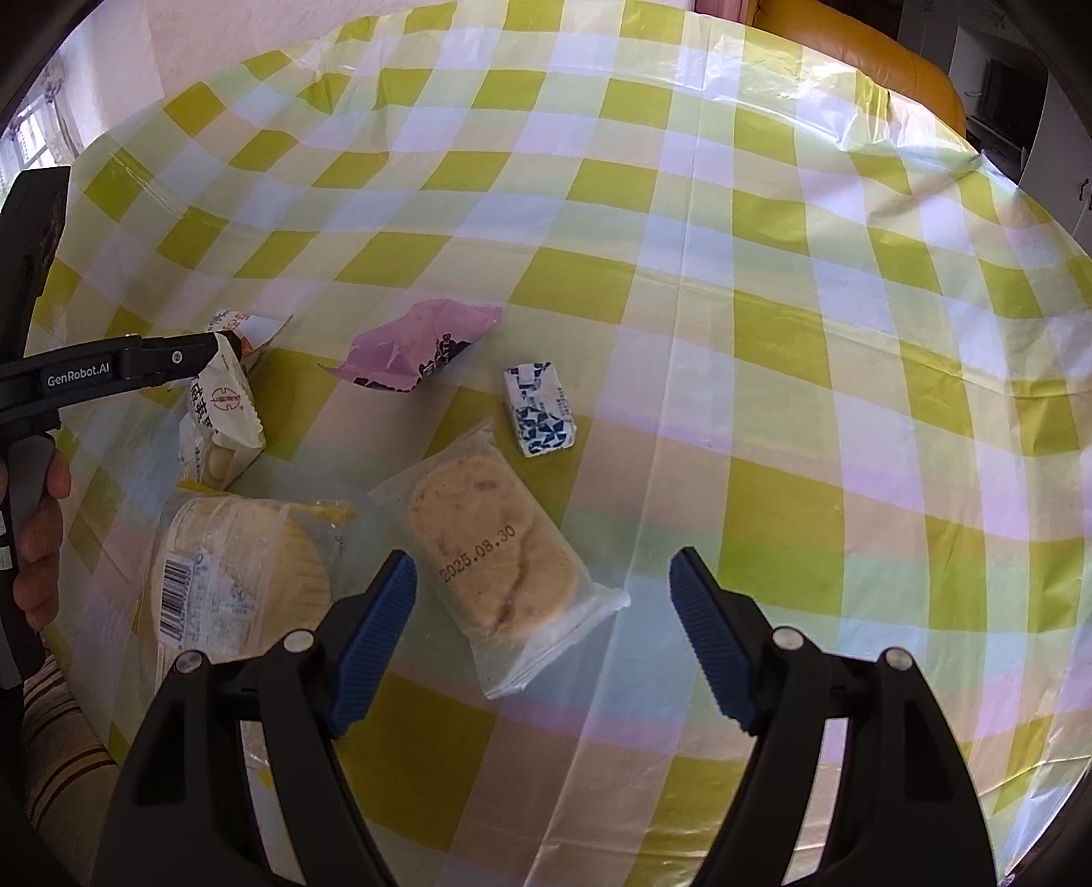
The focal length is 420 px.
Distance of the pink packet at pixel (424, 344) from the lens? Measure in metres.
It's roughly 0.147 m from the lens.
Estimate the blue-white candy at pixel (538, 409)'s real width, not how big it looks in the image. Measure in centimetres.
About 2.2 cm.
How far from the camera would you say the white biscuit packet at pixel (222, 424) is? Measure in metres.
It's roughly 0.126 m from the lens.
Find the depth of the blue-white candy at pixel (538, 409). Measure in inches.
Its depth is about 5.8 in.
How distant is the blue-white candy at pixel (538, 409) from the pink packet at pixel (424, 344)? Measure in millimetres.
Straight line: 49 mm.
